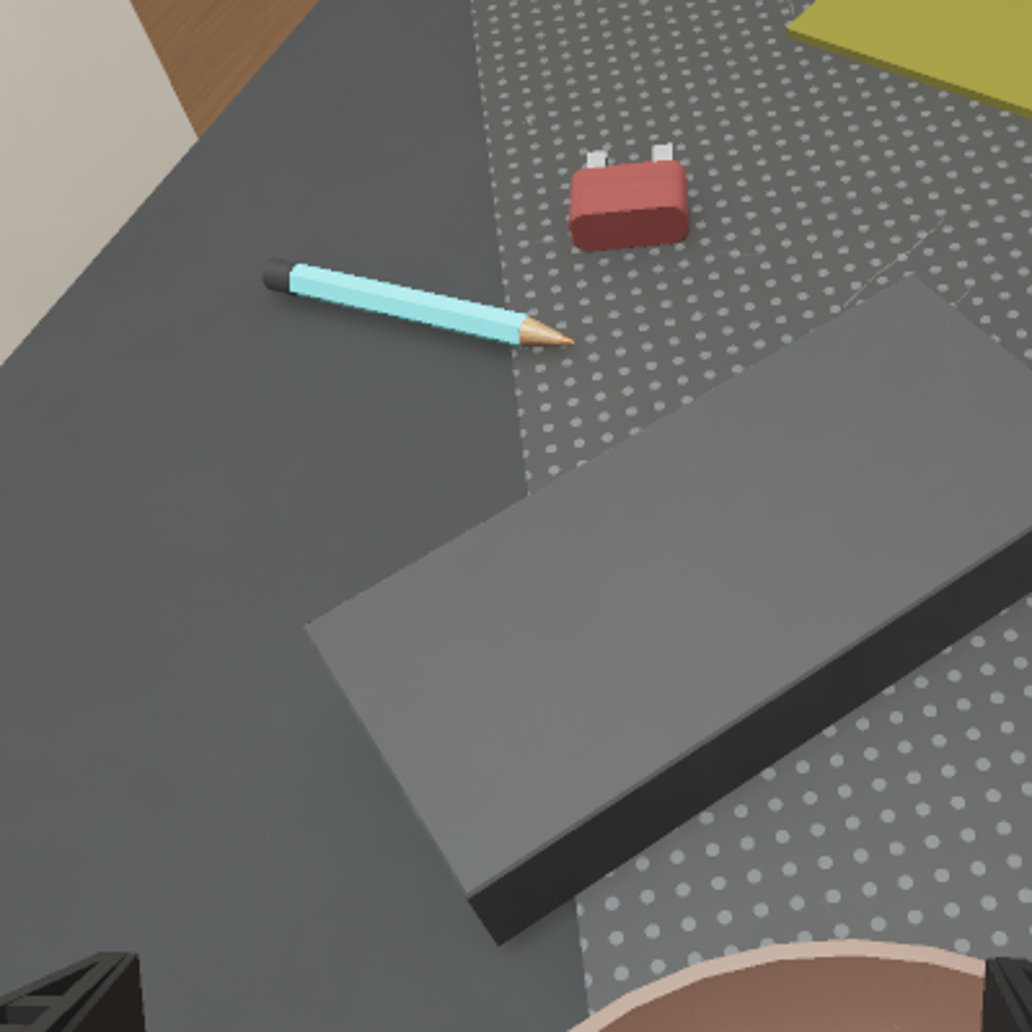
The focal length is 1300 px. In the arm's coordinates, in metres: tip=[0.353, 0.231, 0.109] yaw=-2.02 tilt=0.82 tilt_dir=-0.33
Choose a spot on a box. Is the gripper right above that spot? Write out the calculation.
Box: at (715, 593)
Going straight down, the gripper lands: below the picture
Offset right in the picture ≈ 0.004 m
Offset up in the picture ≈ 0.136 m
Picture right, in the arm's axes = (cos(yaw), sin(yaw)) = (cos(-2.02), sin(-2.02)) = (-0.434, -0.901)
Picture up, in the arm's axes = (-sin(yaw), cos(yaw)) = (0.901, -0.434)
Move = offset right × picture right + offset up × picture up = 0.004 × (-0.434, -0.901) + 0.136 × (0.901, -0.434) = (0.121, -0.063) m
New position = tip + move = (0.353, 0.231) + (0.121, -0.063) = (0.474, 0.168) m
Length of the move = √(0.121² + (-0.063)²) = 0.136 m
Lined up (within 0.02 m)? 0.136 ≥ 0.02, so no
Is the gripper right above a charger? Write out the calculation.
Charger: at (629, 203)
Going straight down, the gripper lands: below the picture
Offset right in the picture ≈ -0.021 m
Offset up in the picture ≈ 0.295 m
Picture right, in the arm's axes = (cos(yaw), sin(yaw)) = (cos(-2.02), sin(-2.02)) = (-0.434, -0.901)
Picture up, in the arm's axes = (-sin(yaw), cos(yaw)) = (0.901, -0.434)
Move = offset right × picture right + offset up × picture up = -0.021 × (-0.434, -0.901) + 0.295 × (0.901, -0.434) = (0.275, -0.109) m
New position = tip + move = (0.353, 0.231) + (0.275, -0.109) = (0.628, 0.122) m
Length of the move = √(0.275² + (-0.109)²) = 0.296 m
Lined up (within 0.02 m)? 0.296 ≥ 0.02, so no
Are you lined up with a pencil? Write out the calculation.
Pencil: at (409, 303)
Going straight down, the gripper lands: below the picture
Offset right in the picture ≈ -0.090 m
Offset up in the picture ≈ 0.267 m
Picture right, in the arm's axes = (cos(yaw), sin(yaw)) = (cos(-2.02), sin(-2.02)) = (-0.434, -0.901)
Picture up, in the arm's axes = (-sin(yaw), cos(yaw)) = (0.901, -0.434)
Move = offset right × picture right + offset up × picture up = -0.090 × (-0.434, -0.901) + 0.267 × (0.901, -0.434) = (0.280, -0.035) m
New position = tip + move = (0.353, 0.231) + (0.280, -0.035) = (0.633, 0.196) m
Length of the move = √(0.280² + (-0.035)²) = 0.282 m
Lined up (within 0.02 m)? 0.282 ≥ 0.02, so no
